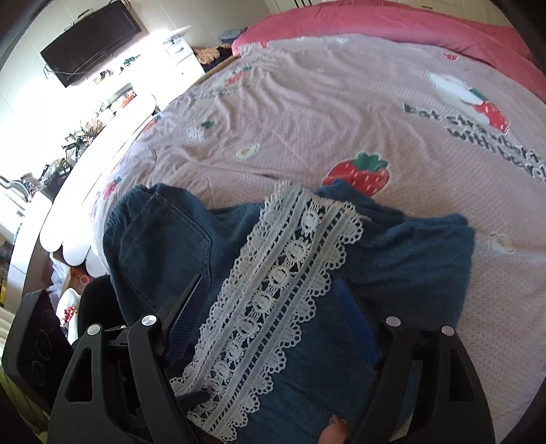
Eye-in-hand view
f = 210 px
**Give the 3D distance separating the surface at [323, 81] and the surface at [317, 216]. Use a full sentence.**
The surface at [323, 81] and the surface at [317, 216] are 29.9 cm apart.

**At which pixel can you see the denim, and how far away, in centimetres?**
[409, 256], 10.7 cm

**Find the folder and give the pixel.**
I'd need a view that shows the folder, and this one doesn't.

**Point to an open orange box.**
I can't answer that: there isn't an open orange box in the photo.

**How far back is the surface at [154, 97] relative to the surface at [315, 73], as seen by the camera? Use a full sentence.**
Behind the surface at [315, 73], at a greater camera distance, sits the surface at [154, 97], by 76.6 cm.

